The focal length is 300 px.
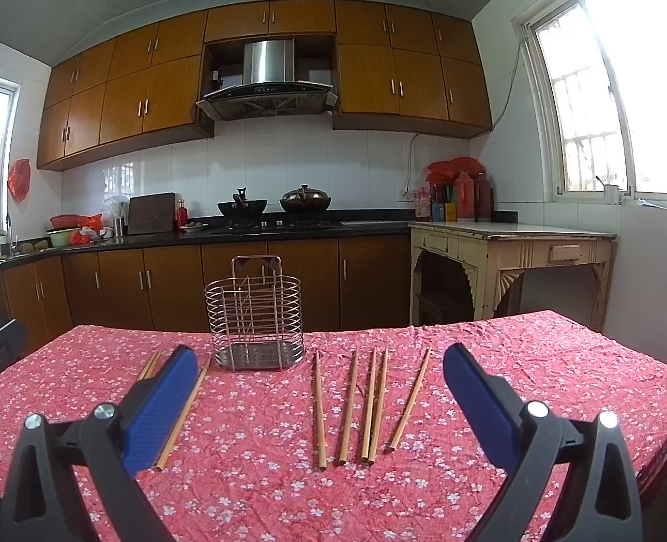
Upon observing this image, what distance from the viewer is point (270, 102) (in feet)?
5.218

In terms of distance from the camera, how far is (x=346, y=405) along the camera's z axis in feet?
1.108

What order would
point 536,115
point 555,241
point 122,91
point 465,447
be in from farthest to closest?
point 122,91
point 536,115
point 555,241
point 465,447

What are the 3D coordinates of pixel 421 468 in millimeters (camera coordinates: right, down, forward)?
(84, 186, 226)

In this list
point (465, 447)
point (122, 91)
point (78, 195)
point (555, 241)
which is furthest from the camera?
point (78, 195)

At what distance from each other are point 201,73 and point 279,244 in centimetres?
123.7

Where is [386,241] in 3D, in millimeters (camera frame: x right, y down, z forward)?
(281, -153, 1545)

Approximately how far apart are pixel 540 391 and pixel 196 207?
212.7 centimetres

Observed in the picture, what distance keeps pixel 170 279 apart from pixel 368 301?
109.8 centimetres

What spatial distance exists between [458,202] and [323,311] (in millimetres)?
1100

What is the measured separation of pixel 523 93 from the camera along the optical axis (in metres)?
1.272

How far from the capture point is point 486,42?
1.437 m

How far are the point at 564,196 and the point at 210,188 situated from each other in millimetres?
2237

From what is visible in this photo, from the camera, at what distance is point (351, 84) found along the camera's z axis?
1.538 m

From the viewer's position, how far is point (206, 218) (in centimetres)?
192.3

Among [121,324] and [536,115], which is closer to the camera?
[536,115]

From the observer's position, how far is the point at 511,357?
1.381 feet

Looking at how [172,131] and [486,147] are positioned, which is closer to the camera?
[172,131]

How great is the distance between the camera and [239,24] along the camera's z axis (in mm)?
1373

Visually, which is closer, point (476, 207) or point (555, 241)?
point (555, 241)

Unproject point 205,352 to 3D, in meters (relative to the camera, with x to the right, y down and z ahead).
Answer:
(-0.221, 0.142, 0.470)

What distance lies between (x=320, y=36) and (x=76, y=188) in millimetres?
2292

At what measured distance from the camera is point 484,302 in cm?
82.6
